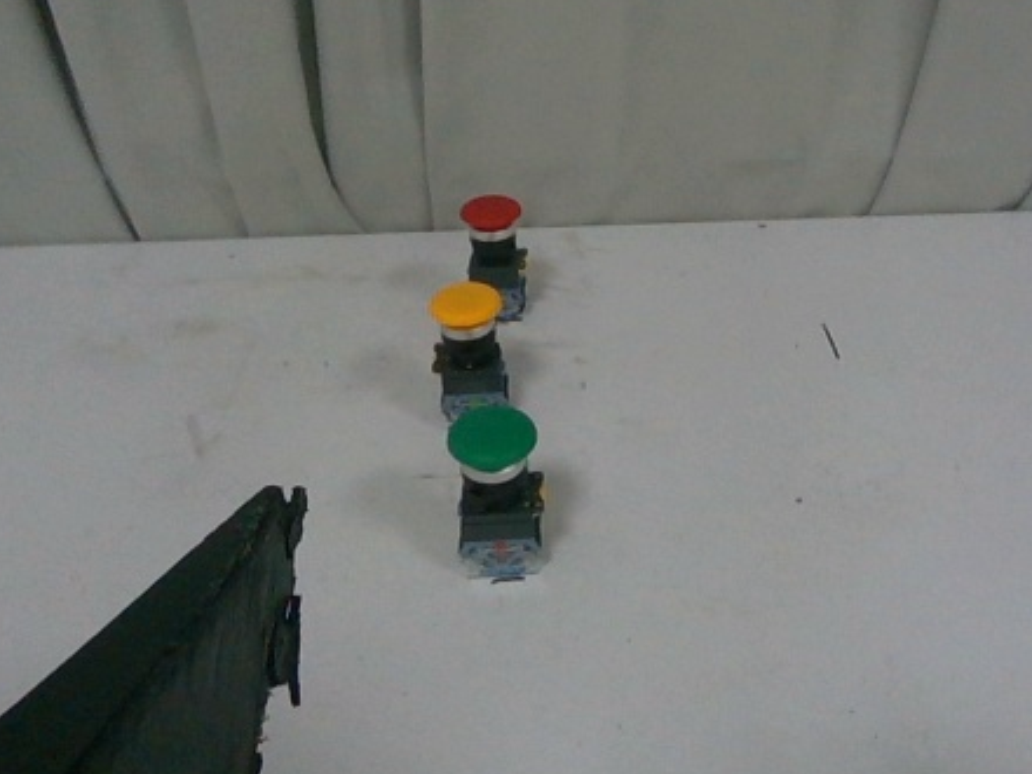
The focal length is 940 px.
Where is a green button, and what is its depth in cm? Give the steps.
Pixel: (493, 439)
Edges: (449, 439), (535, 439)
Apparent size = 535 - 449 = 86 px
Physical size ≈ 3.7 cm
Distance from the camera = focal length * physical size / apparent size = 940 * 3.7 / 86 = 40.4 cm
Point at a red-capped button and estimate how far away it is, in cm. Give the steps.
Pixel: (486, 212)
Edges: (460, 213), (519, 213)
Apparent size = 519 - 460 = 59 px
Physical size ≈ 3.6 cm
Distance from the camera = focal length * physical size / apparent size = 940 * 3.6 / 59 = 57.4 cm
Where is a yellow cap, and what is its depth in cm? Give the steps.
Pixel: (465, 303)
Edges: (430, 306), (500, 306)
Apparent size = 500 - 430 = 70 px
Physical size ≈ 3.7 cm
Distance from the camera = focal length * physical size / apparent size = 940 * 3.7 / 70 = 49.7 cm
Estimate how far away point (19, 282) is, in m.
0.668
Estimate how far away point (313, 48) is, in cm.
62.4
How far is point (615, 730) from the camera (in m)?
0.360
